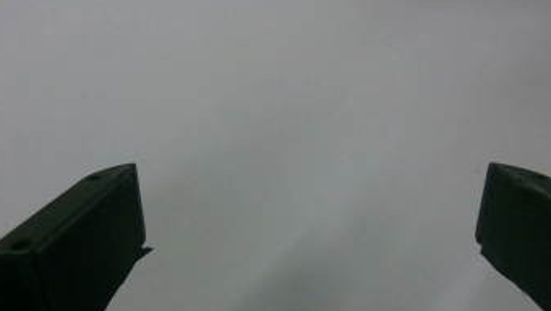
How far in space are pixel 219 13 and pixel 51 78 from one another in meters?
0.122

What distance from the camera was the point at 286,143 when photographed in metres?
0.188

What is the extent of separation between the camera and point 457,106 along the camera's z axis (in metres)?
0.197

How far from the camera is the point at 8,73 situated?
0.231 metres

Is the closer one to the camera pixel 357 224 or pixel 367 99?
pixel 357 224

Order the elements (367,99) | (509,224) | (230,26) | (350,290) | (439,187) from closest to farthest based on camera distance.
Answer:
(509,224) < (350,290) < (439,187) < (367,99) < (230,26)

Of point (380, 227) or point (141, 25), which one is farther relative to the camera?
point (141, 25)

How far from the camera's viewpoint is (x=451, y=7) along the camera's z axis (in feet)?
0.826

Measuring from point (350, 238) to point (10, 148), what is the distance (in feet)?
0.615

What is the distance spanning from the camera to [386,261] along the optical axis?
0.149 m

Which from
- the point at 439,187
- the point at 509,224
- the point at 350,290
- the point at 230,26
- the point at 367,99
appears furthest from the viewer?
the point at 230,26

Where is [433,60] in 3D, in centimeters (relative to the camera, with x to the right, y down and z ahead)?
(10.0, -6.0, 22.0)

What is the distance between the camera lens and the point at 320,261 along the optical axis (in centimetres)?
15.1

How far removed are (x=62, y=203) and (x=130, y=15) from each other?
0.765ft

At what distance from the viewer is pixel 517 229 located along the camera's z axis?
3.19 inches

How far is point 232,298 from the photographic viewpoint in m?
0.144

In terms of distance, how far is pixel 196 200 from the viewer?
0.171 meters

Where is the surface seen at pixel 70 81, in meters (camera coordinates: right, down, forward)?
(-0.130, -0.047, 0.224)

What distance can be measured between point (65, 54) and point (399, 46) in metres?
0.226

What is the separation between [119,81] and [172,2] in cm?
9.0

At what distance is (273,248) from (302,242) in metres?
0.013

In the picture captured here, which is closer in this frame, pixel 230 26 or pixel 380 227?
pixel 380 227

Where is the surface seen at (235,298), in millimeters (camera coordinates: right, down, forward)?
(-16, 58, 143)
